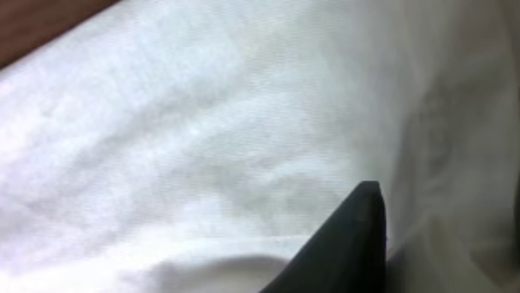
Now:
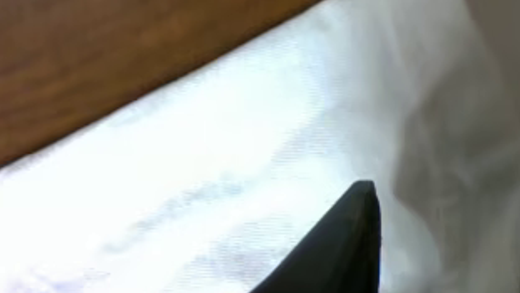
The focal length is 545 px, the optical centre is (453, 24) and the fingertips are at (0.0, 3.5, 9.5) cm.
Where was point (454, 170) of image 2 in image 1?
[437, 73]
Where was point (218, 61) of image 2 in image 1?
out of view
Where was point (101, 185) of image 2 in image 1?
[68, 101]
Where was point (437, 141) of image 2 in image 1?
[417, 41]
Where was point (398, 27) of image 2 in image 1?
out of view
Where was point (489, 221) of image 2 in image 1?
[474, 126]
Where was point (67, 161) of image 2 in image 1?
[31, 79]
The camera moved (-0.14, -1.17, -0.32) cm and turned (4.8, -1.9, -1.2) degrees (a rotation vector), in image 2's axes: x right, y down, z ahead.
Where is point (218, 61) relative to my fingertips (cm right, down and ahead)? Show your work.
Match in image 1: out of view, so can't triangulate
Depth ≈ 12.5 cm
Right of the camera = (x - centre x) × depth / focal length = (218 - 453) × 12.5 / 545 = -5.4 cm
Down from the camera = (y - centre y) × depth / focal length = (61 - 24) × 12.5 / 545 = 0.8 cm
Offset = (right, down, depth) - fingertips = (-5.4, 0.8, 12.5) - (0.0, 3.5, 9.5) = (-5.4, -2.7, 3.0) cm
Would the fingertips close on that exact spot? no
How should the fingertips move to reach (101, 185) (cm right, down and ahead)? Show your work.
Match in image 1: (68, 101)
Lens distortion: small
Without the rotation = (68, 101) rotated by (-4.8, 1.9, 1.2) degrees = (87, 138)
Shift in y = 138 - 185 = -47 px
Pixels from centre = 138 - 24 = 114 px
Depth = (focal length × move down - pixels from centre × move ahead) / shift = (545 × (-1.17) - 114 × (-0.32)) / (-47) = (-637.65 - (-36.48)) / (-47) = -601.17 / (-47) = 12.8 cm
Right of the camera = (x - centre x) × depth / focal length = (101 - 453) × 12.8 / 545 = -8.3 cm
Down from the camera = (y - centre y) × depth / focal length = (185 - 24) × 12.8 / 545 = 3.8 cm
Offset = (right, down, depth) - fingertips = (-8.3, 3.8, 12.8) - (0.0, 3.5, 9.5) = (-8.3, 0.3, 3.3) cm
Would the fingertips close on that exact spot? no
